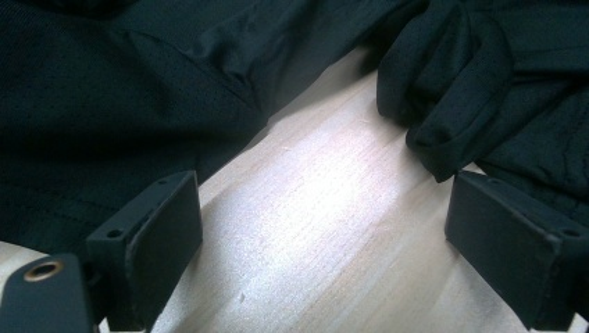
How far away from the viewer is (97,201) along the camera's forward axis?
94mm

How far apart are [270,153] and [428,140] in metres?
0.055

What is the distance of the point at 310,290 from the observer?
10.4 cm

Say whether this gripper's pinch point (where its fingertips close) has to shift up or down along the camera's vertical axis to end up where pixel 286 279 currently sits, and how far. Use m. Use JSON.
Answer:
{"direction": "down", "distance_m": 0.032}

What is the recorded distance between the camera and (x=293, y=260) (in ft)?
0.356

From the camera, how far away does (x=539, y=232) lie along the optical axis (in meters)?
0.063

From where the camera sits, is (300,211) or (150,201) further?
(300,211)

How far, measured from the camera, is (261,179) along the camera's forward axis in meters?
0.118

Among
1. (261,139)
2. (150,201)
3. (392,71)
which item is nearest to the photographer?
(150,201)

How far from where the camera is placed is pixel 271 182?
0.123 meters

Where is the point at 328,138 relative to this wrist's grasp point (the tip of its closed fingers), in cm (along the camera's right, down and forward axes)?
(0.5, -2.0, 1.8)

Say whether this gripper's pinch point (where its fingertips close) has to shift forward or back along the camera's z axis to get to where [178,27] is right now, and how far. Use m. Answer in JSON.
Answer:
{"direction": "forward", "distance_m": 0.033}

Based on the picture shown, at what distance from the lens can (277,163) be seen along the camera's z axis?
11.6 cm

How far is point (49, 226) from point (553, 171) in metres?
0.157

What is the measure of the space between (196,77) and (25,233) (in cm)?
7.0

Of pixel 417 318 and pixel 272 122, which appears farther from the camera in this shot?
pixel 272 122

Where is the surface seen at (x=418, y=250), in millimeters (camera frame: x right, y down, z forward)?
(41, 28, 99)

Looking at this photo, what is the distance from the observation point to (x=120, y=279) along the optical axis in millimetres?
61

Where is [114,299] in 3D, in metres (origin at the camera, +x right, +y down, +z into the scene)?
(-0.038, 0.028, 0.062)

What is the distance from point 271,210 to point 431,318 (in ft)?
0.217

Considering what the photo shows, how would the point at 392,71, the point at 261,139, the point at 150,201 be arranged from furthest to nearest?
the point at 261,139
the point at 392,71
the point at 150,201

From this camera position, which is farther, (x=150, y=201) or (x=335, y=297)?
(x=335, y=297)

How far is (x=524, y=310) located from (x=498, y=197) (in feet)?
0.084

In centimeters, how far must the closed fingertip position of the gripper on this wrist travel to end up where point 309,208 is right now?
1.1

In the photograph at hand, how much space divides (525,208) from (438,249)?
0.103 feet

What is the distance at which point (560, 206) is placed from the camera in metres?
0.093

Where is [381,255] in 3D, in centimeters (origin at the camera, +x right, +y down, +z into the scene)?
(3.1, 3.2, 10.9)
